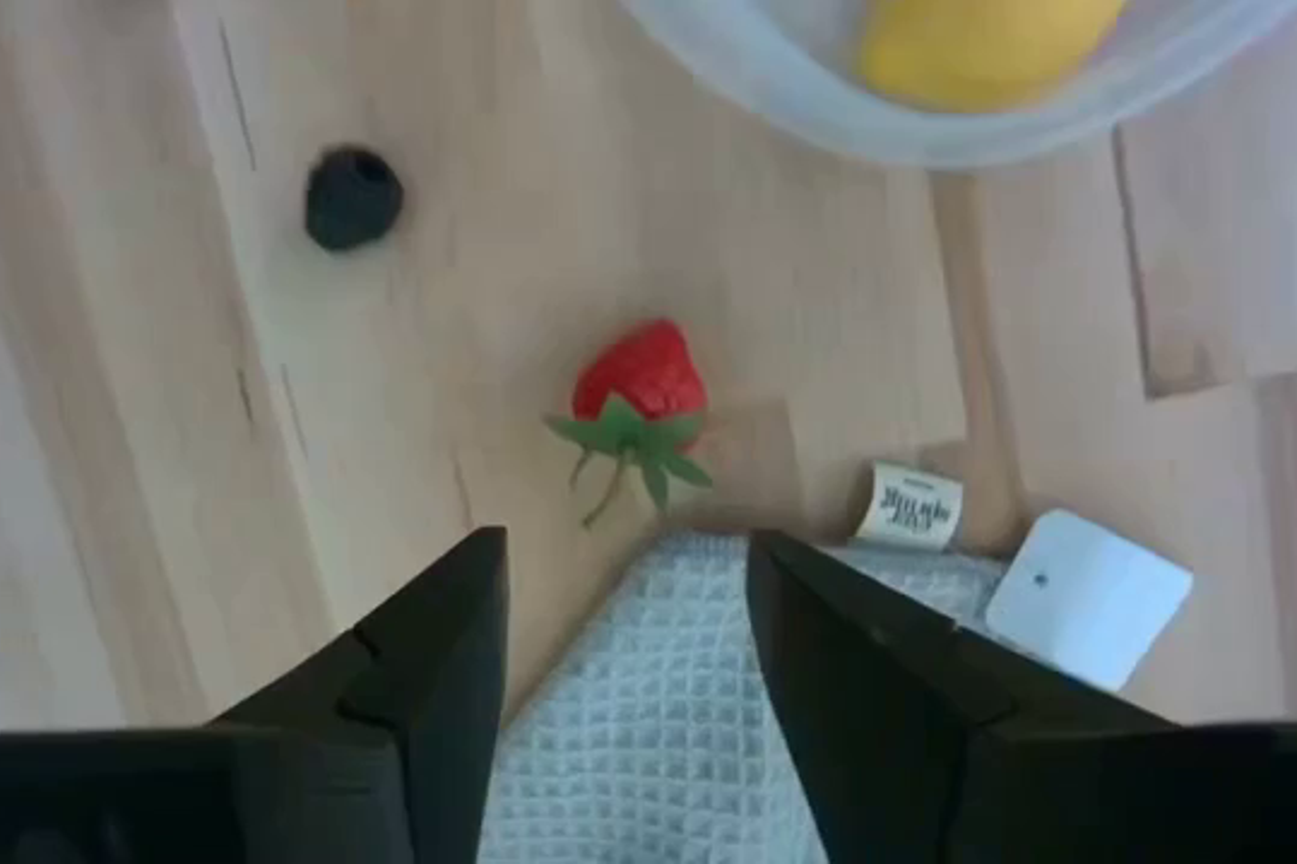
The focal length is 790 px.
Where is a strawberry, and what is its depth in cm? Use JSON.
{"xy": [638, 393], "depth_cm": 19.6}
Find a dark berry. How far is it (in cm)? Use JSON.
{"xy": [354, 193], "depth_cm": 19.1}
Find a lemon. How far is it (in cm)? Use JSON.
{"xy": [958, 54], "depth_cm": 16.1}
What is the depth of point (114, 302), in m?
0.221
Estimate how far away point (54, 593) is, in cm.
23.9
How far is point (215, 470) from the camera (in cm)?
22.8
